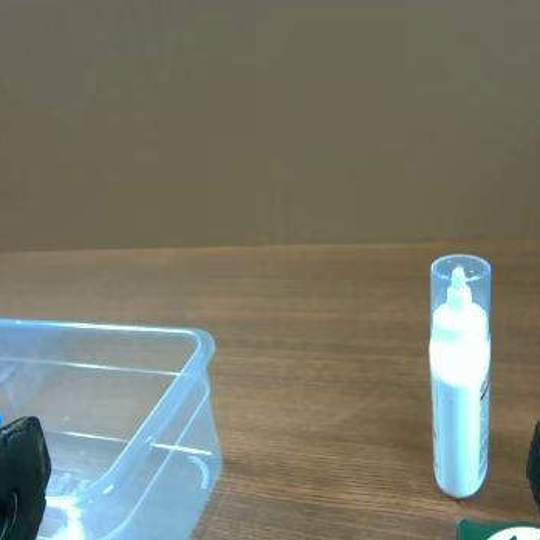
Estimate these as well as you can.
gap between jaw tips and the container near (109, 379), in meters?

It's 0.29 m.

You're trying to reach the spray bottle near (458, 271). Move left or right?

Going by the photo, right.

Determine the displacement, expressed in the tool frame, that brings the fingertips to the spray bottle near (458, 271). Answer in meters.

Move 0.08 m to the right, 0.04 m down and 0.15 m forward.

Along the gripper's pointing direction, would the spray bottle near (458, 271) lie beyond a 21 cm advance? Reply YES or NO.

NO.

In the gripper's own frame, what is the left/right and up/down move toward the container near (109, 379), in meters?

The sideways and vertical offset from the gripper's axis to the container near (109, 379) is 0.13 m to the left and 0.15 m down.

